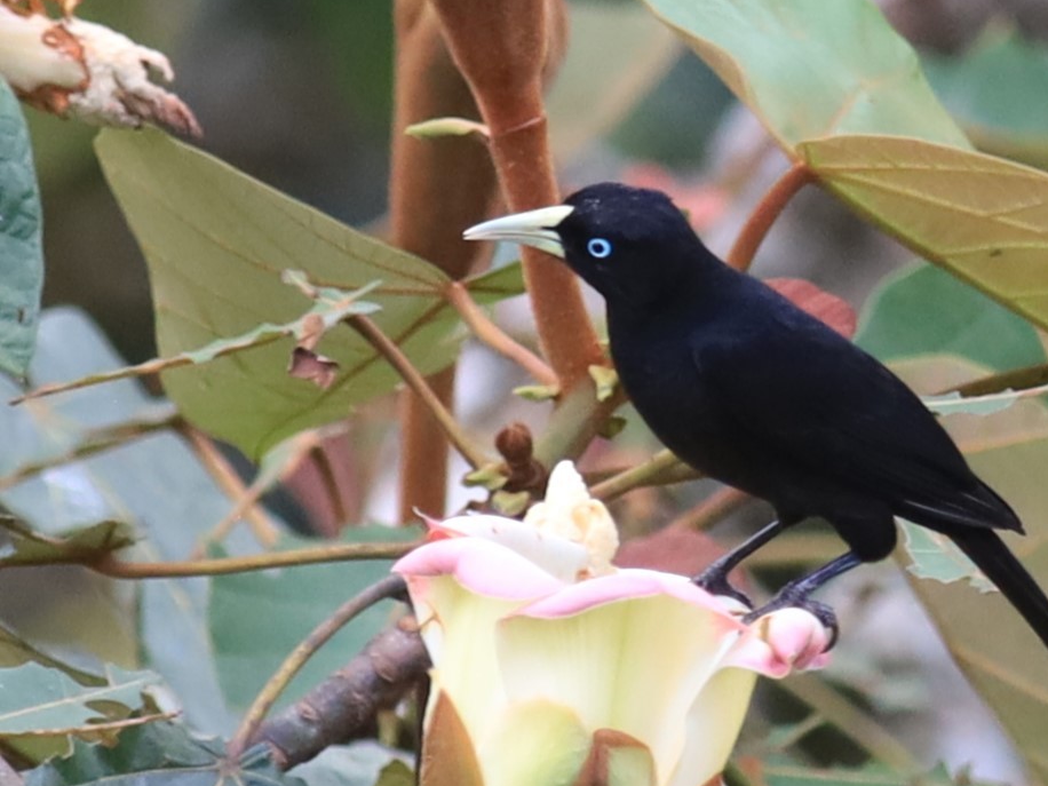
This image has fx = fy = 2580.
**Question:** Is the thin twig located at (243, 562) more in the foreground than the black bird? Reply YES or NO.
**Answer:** YES

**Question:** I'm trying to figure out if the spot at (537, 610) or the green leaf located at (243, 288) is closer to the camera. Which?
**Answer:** The spot at (537, 610)

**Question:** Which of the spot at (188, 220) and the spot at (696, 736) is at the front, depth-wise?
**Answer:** The spot at (696, 736)

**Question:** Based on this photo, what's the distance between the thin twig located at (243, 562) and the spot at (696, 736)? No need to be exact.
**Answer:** Approx. 6 in

